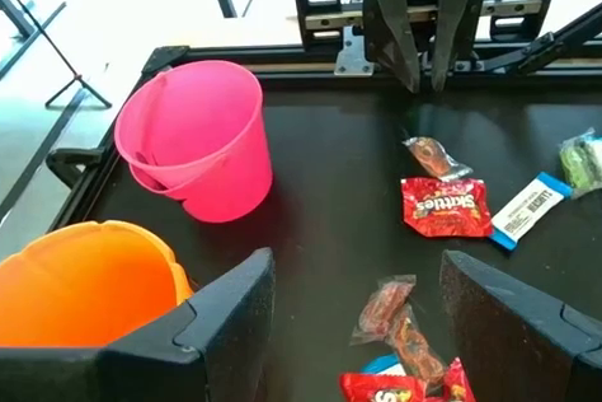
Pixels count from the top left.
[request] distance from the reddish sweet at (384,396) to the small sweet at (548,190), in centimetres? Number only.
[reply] 25.4
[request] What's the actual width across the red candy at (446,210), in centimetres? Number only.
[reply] 7.8
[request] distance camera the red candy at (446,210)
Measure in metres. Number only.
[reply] 0.399
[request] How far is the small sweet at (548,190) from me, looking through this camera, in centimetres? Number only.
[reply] 39.5
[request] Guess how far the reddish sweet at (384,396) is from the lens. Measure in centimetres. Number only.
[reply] 29.1
